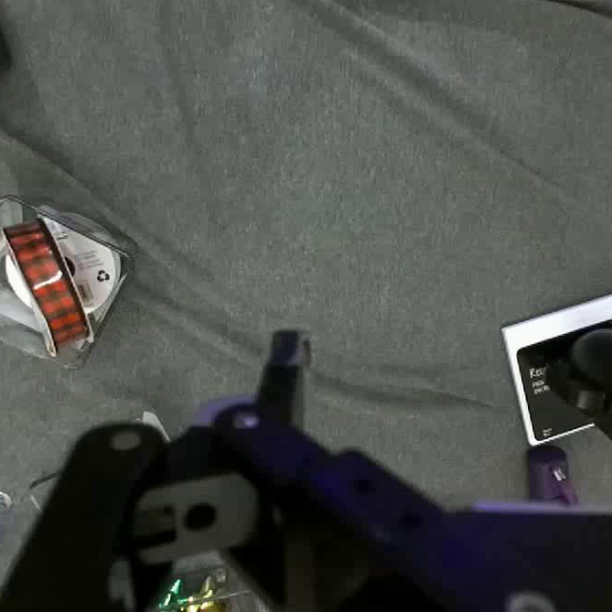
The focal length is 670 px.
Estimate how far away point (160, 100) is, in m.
0.526
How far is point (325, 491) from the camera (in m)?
0.089
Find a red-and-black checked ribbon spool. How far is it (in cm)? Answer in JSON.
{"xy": [28, 238], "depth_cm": 44.1}
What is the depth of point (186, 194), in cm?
54.8
